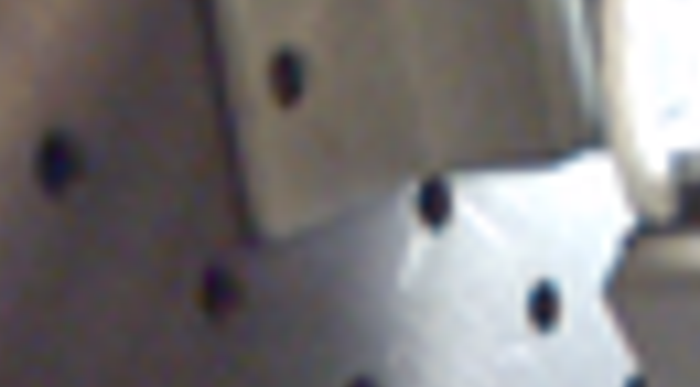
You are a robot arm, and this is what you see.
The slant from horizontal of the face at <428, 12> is 89 deg.
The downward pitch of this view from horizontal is 57 deg.
